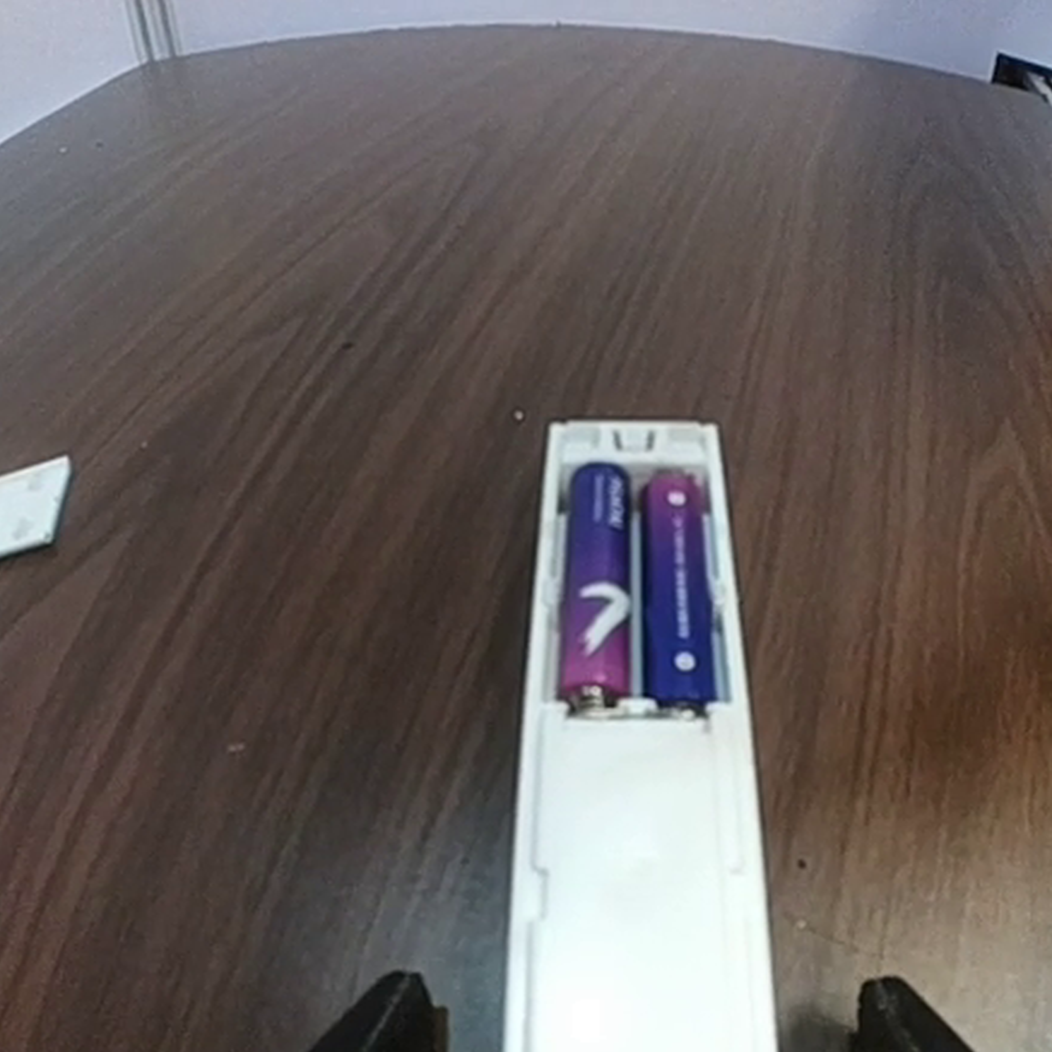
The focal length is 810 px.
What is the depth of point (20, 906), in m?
0.100
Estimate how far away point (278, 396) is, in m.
0.180
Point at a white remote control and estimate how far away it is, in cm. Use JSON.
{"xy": [639, 937], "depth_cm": 8.4}
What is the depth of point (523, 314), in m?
0.201
